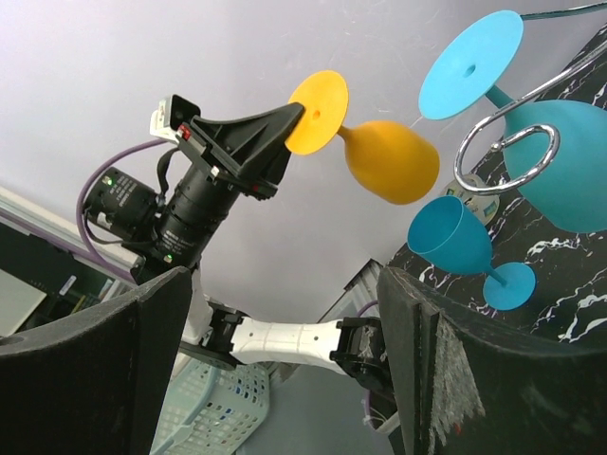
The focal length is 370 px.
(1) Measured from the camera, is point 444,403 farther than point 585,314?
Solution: No
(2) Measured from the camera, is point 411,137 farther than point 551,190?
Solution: Yes
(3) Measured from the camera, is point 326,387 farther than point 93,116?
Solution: Yes
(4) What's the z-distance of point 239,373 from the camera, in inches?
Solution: Approx. 33.3 in
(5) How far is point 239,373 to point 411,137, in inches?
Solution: Approx. 26.8 in
